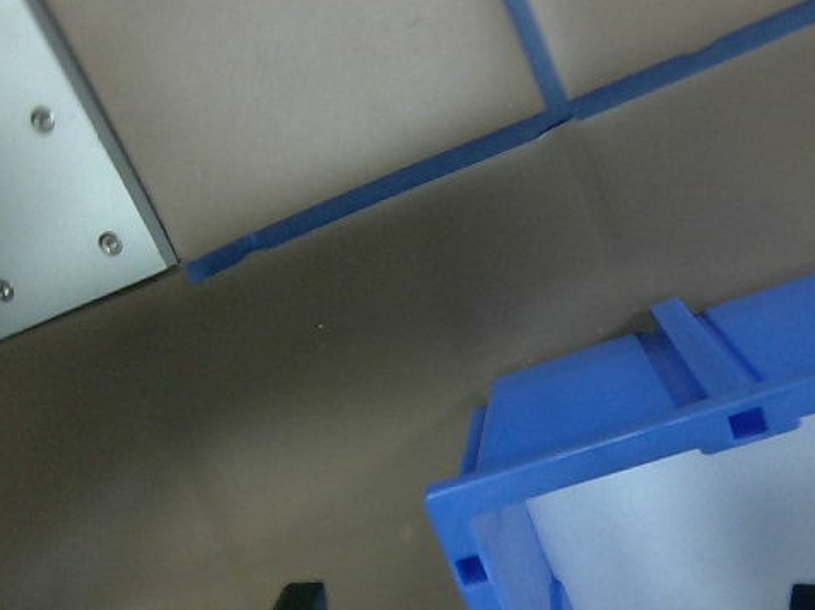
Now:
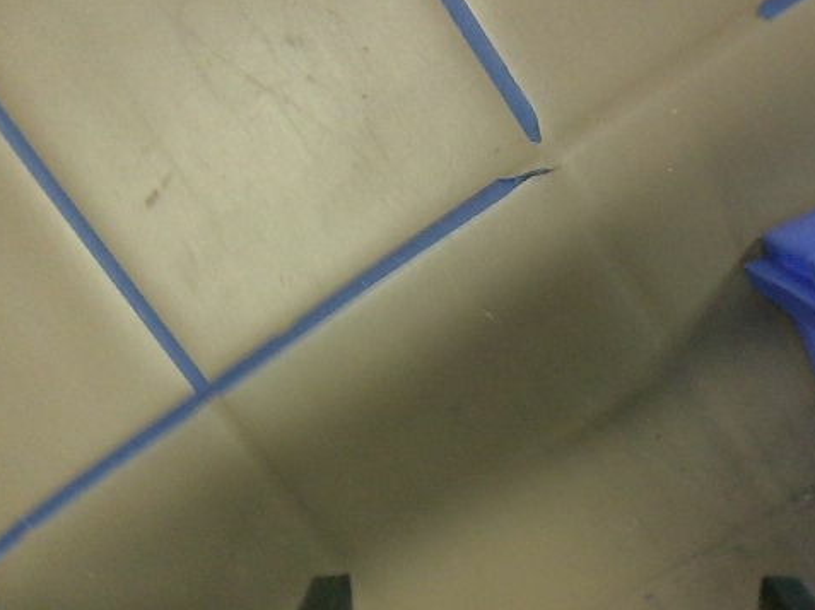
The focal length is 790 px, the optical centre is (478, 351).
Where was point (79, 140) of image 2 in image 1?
out of view
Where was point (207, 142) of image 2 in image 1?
out of view
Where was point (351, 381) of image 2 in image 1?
[747, 151]
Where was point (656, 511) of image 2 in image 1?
out of view
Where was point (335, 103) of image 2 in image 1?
out of view
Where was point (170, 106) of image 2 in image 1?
out of view
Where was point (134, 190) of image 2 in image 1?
out of view
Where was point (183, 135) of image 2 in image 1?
out of view
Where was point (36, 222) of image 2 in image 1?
out of view
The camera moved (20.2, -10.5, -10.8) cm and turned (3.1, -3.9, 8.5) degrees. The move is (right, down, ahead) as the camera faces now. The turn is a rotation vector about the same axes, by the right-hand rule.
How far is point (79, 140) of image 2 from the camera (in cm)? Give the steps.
Match in image 1: out of view, so can't triangulate
Estimated depth ~ 43.3 cm
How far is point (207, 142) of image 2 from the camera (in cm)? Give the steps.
Match in image 1: out of view, so can't triangulate
Estimated depth ~ 42.7 cm
